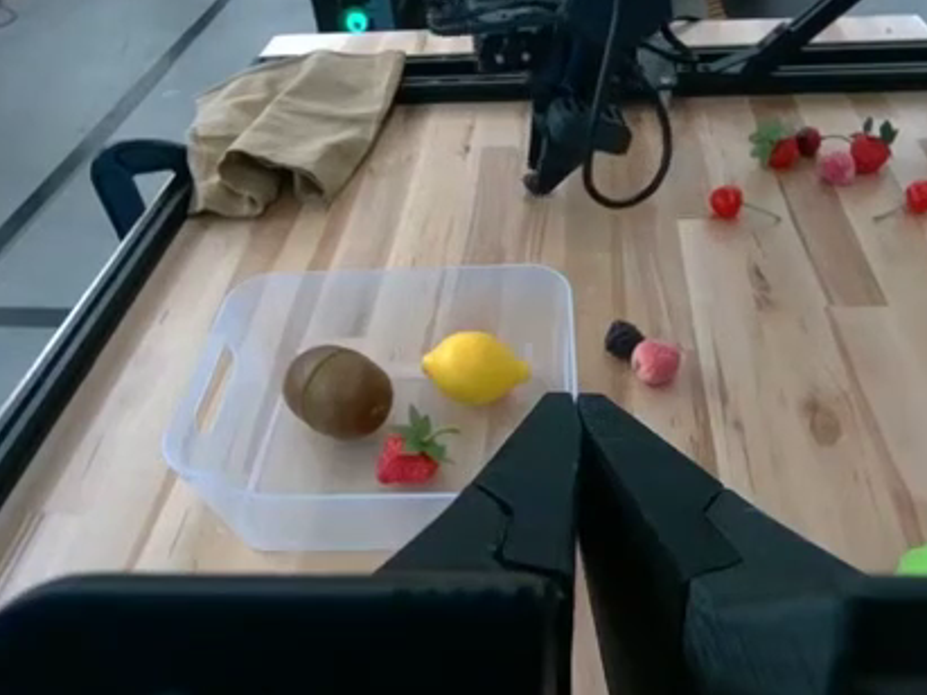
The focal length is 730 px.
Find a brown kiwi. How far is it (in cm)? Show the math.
Location: (339, 389)
Endpoints: (287, 367), (386, 416)
Size in pixels = √((386 - 287)² + (416 - 367)²) = 110 px
True size ≈ 6.3 cm
Distance = focal length · true size / size in pixels = 730 · 6.3 / 110 = 41.8 cm
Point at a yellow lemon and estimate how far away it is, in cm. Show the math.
Location: (477, 364)
Endpoints: (445, 338), (504, 397)
Size in pixels = √((504 - 445)² + (397 - 338)²) = 83 px
True size ≈ 5.0 cm
Distance = focal length · true size / size in pixels = 730 · 5.0 / 83 = 44.0 cm
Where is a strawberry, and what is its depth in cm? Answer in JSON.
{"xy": [407, 454], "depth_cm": 41.5}
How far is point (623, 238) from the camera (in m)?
0.56
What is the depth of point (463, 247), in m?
0.56
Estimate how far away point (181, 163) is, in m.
0.62
